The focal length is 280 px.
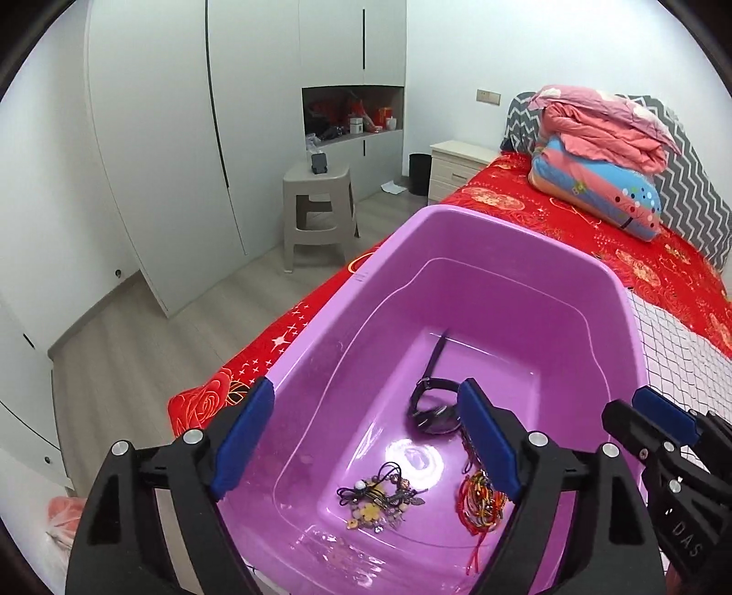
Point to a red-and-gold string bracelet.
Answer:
(478,506)

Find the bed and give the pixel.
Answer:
(650, 266)

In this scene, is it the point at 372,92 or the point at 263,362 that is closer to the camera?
the point at 263,362

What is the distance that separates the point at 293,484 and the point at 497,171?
1343mm

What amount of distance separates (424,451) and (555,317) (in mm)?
229

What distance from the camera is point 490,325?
0.357 m

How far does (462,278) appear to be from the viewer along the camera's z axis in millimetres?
341

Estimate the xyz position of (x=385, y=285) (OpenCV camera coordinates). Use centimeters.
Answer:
(1.7, -1.7, 24.4)

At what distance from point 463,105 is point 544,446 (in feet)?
7.202

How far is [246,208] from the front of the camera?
49.08 inches

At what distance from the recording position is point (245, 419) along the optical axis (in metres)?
0.085

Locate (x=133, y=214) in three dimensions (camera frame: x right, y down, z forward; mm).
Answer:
(-935, -367, 791)

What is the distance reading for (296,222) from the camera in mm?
1247

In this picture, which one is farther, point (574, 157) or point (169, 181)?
point (169, 181)

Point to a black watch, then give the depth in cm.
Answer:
(433, 410), 29.7 cm

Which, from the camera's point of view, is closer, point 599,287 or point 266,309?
point 599,287

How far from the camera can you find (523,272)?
0.966ft

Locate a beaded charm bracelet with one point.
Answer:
[380,501]

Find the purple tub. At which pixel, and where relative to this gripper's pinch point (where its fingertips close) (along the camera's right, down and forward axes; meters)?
(462, 229), offset (0.112, -0.123, 0.174)

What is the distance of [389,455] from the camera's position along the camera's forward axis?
28.0 cm

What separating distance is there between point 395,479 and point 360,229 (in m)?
1.571

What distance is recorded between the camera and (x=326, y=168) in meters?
1.144
